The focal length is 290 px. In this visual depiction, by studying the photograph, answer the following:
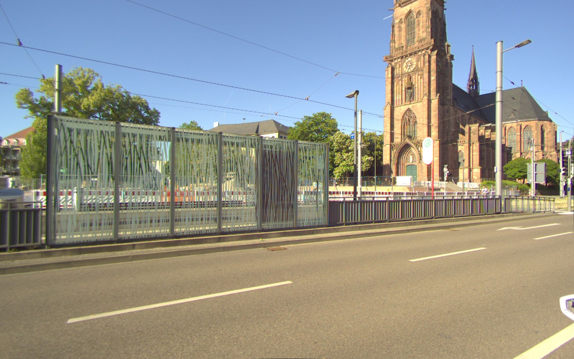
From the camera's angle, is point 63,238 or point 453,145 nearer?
point 63,238

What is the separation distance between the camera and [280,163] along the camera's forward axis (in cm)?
894

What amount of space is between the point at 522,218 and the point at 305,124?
56.7 meters

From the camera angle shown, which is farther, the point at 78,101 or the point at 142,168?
the point at 78,101

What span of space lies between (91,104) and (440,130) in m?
72.1

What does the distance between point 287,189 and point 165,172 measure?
11.7 ft

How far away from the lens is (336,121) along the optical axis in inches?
2738

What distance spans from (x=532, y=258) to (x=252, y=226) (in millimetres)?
6631

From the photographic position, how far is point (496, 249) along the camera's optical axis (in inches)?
280

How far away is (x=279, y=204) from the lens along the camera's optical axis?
891 centimetres

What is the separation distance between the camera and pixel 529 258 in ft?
20.3

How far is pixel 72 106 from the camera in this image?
47.5 meters

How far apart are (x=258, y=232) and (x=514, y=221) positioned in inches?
466

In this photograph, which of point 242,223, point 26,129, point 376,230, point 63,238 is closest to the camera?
point 63,238

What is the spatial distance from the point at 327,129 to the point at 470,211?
55.4m

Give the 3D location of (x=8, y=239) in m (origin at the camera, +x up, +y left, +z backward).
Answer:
(-1.09, 5.51, -5.77)

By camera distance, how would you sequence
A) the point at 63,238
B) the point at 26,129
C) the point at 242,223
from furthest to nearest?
the point at 26,129
the point at 242,223
the point at 63,238

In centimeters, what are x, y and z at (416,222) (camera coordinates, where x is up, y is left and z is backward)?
(-156, -511, -1178)

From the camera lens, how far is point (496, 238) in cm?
900

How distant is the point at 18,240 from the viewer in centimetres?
588

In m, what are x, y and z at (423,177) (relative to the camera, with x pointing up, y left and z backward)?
(0.92, -29.77, -65.46)

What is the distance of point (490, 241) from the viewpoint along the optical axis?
327 inches
